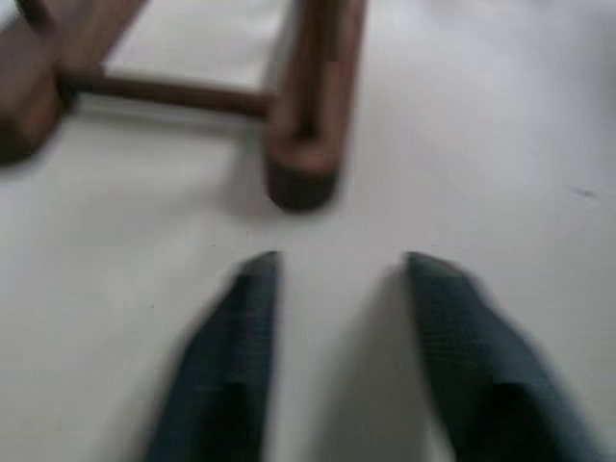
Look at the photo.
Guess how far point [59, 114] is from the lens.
12.9 cm.
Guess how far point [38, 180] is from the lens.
11.5 cm.
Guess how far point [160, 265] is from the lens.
10.0 cm.
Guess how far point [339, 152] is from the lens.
10.6 cm.
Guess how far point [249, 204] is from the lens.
11.4 cm.
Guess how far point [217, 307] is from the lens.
8.5 cm.
